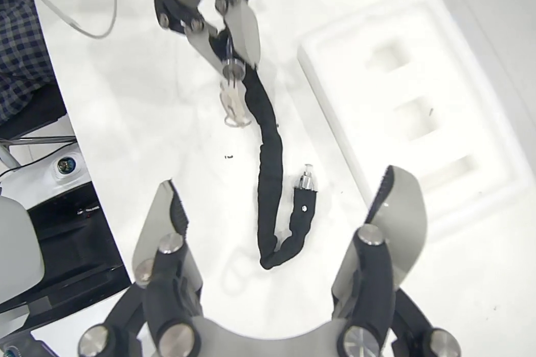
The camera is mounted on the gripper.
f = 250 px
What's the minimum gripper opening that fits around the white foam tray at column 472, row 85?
22.7 cm wide.

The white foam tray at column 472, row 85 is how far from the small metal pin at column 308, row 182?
Roughly 26.5 cm in a straight line.

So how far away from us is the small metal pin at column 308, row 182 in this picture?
It's roughly 35.0 cm from the lens.

